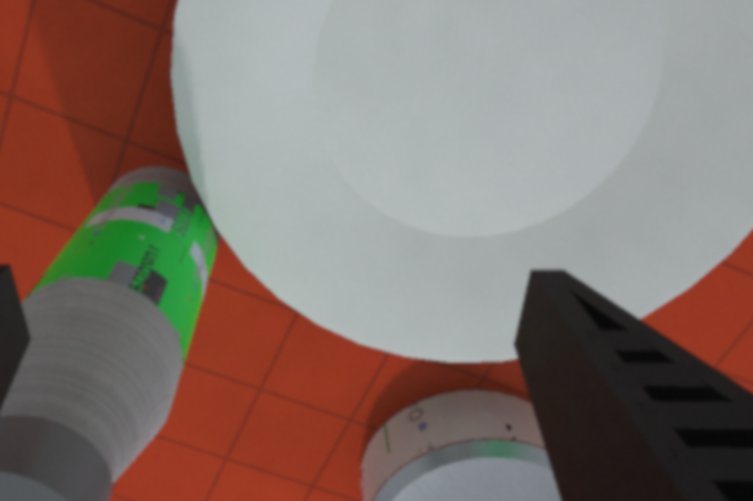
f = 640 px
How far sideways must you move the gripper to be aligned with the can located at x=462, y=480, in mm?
61mm right.
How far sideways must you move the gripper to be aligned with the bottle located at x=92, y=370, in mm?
37mm left.
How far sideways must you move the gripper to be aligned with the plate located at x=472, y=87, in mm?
57mm right.
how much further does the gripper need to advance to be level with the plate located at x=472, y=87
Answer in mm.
Approx. 118mm.
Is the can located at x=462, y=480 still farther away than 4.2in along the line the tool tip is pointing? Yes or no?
No.
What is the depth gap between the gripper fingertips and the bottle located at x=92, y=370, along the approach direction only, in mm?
Approx. 17mm.
